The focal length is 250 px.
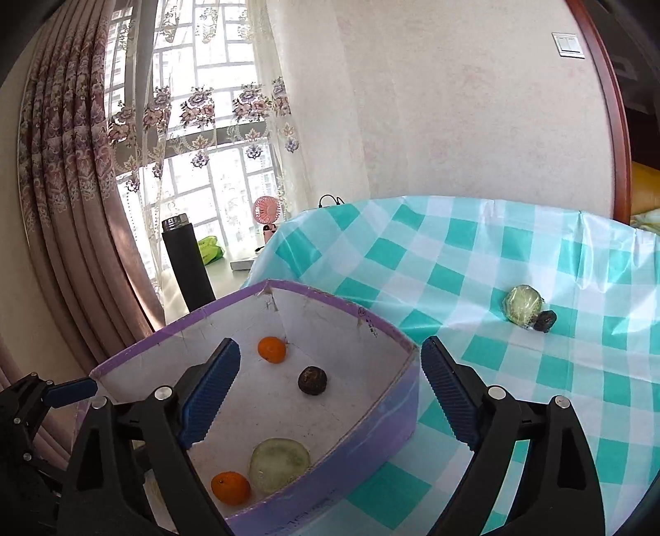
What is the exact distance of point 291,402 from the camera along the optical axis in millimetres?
284

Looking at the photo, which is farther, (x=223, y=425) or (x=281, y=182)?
(x=281, y=182)

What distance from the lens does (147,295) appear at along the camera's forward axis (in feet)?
1.96

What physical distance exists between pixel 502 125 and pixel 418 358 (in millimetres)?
786

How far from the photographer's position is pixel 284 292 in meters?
0.34

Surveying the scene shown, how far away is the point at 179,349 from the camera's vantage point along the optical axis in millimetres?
285

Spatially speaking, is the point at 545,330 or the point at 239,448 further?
the point at 545,330

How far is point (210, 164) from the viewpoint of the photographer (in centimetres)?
105.1

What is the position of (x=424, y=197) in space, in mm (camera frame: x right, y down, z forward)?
(195, -159, 493)

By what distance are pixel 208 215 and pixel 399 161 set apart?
90.1cm

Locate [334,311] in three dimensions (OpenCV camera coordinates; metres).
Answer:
(0.003, 0.042, 0.277)

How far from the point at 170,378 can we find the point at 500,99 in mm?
1024

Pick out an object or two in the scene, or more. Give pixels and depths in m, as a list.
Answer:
- checked cloth (474, 256): 0.405 m
- dark fruit (545, 320): 0.271 m
- box (388, 330): 0.212 m
- green wrapped fruit (523, 306): 0.305 m

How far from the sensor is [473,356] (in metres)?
0.29

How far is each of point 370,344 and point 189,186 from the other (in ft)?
3.77

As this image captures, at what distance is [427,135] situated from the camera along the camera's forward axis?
0.78m

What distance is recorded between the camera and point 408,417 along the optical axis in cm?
18.8

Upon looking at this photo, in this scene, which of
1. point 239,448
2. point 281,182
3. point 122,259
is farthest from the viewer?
point 281,182
